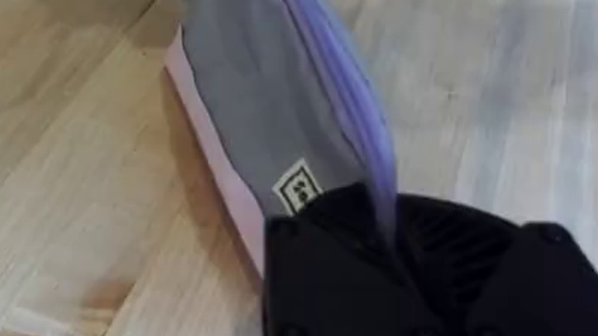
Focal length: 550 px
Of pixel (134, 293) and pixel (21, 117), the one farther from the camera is pixel (21, 117).
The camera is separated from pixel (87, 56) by 0.332 meters.
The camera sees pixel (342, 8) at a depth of 0.383 meters.
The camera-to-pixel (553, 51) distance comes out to 0.388 meters.
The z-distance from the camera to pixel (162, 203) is 0.290 meters.
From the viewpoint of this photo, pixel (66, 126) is 0.305 meters away.
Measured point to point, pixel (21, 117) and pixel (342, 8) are 0.223 meters apart.
